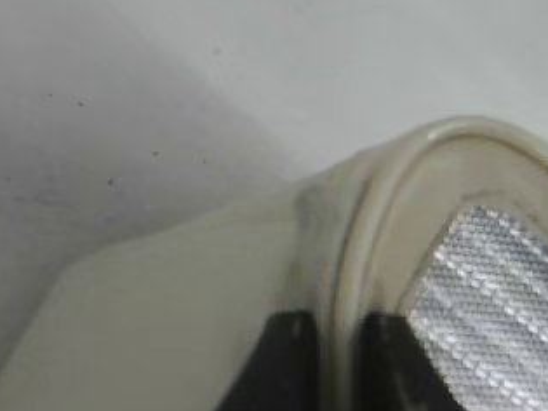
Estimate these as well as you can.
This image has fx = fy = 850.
Pixel (136, 206) closer than pixel (447, 47)? (yes/no)
yes
Estimate the true distance between pixel (348, 98) and pixel (289, 336). Answer in a sentence.
A straight line from pixel (348, 98) to pixel (289, 336) would be 0.192 m long.
How far does pixel (136, 206) sit from pixel (447, 47)? Answer in a sentence.
Measured point to point, pixel (447, 47) and pixel (136, 206) are 0.138 m apart.
Is the distance from the camera to pixel (399, 382) greater than the distance to pixel (348, 98)? (yes/no)
no
Checking: how far is pixel (374, 96) from my camera right now? Answer in a sentence.
The z-distance from the camera to pixel (374, 96) is 0.298 m.
What depth would a depth sensor at the camera report for pixel (289, 336)? Answer in a sentence.
In this image, the depth of pixel (289, 336) is roughly 0.110 m.
I need to know if pixel (331, 44) is closer than 0.69 m to the camera. (yes/no)
yes
